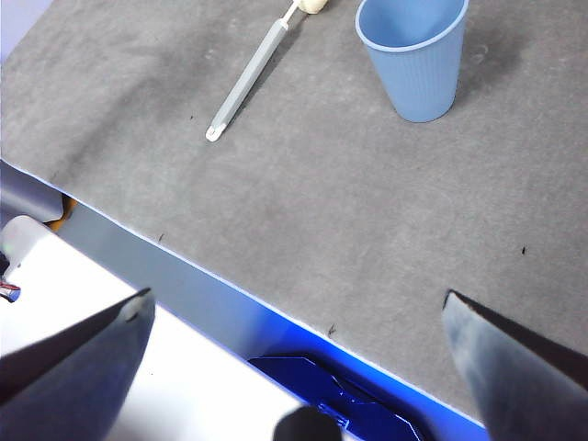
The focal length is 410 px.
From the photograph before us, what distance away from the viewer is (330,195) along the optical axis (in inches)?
15.61

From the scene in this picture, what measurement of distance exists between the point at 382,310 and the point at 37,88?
2.164 feet

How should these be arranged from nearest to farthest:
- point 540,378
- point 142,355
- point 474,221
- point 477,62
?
point 540,378 < point 142,355 < point 474,221 < point 477,62

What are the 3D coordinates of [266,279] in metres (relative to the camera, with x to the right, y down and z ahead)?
(-0.032, 0.056, 0.384)

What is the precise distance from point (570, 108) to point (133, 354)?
0.383 metres

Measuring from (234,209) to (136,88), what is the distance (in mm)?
273

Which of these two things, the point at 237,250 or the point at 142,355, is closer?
the point at 142,355

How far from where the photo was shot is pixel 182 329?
394mm

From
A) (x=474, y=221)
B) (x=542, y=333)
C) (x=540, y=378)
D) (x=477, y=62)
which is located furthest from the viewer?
(x=477, y=62)

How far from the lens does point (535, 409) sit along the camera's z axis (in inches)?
3.02

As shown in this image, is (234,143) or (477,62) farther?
(234,143)

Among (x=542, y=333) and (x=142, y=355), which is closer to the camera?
(x=142, y=355)

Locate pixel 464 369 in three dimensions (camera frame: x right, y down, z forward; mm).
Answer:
(39, 36, 100)

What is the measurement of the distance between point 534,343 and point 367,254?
0.914 feet

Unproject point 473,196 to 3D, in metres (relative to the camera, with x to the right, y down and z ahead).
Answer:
(0.143, -0.019, 0.346)

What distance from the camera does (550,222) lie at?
31.6 cm

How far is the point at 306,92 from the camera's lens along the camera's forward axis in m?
0.461

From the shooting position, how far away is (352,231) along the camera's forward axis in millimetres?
373

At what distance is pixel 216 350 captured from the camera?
37.4cm

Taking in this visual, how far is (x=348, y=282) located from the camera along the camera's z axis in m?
0.355

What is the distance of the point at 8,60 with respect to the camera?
2.468 feet

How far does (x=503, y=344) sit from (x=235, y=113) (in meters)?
0.446

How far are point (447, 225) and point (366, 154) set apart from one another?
106 mm
